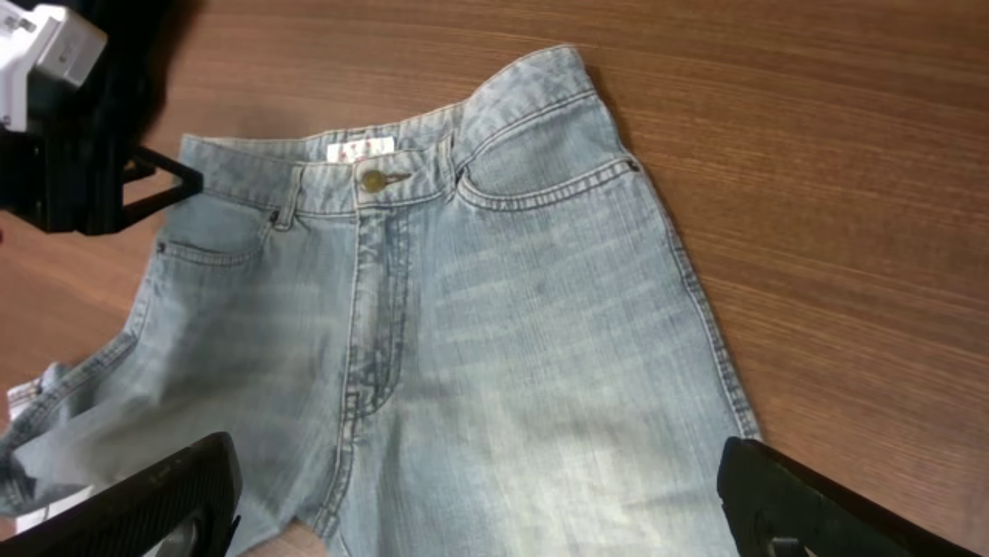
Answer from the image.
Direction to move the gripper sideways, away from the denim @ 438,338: right.
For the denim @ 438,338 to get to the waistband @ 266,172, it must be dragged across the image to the left.
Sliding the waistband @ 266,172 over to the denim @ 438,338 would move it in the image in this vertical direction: down.
